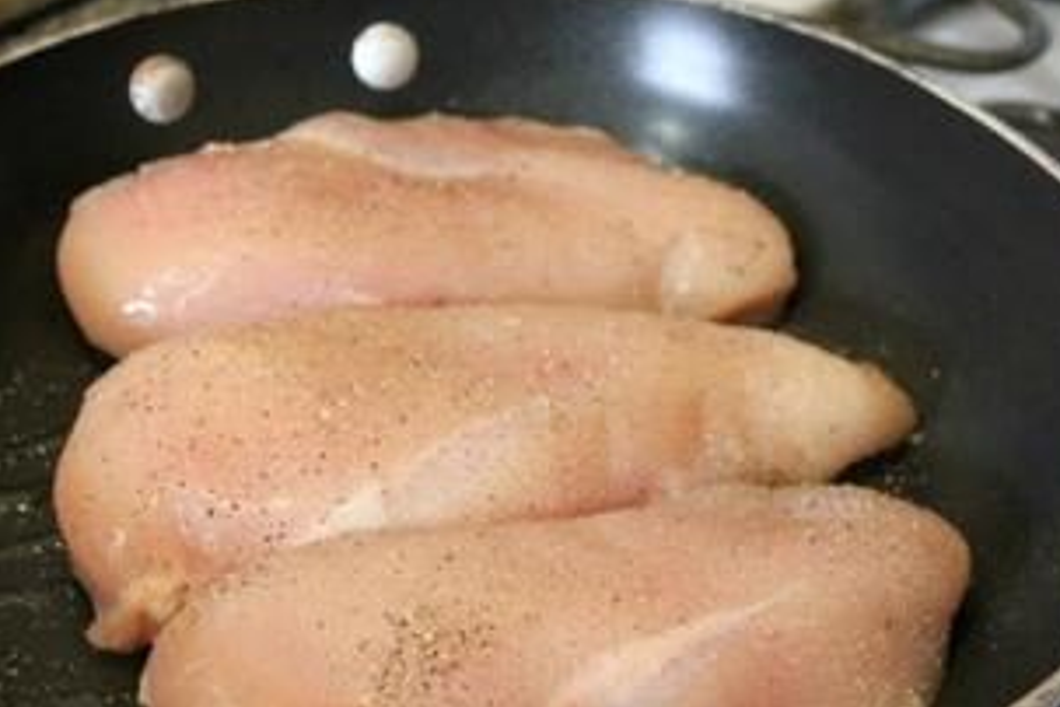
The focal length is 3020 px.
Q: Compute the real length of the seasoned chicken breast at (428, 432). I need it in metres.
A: 0.168 m.
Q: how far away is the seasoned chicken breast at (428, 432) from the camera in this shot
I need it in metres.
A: 0.602 m.
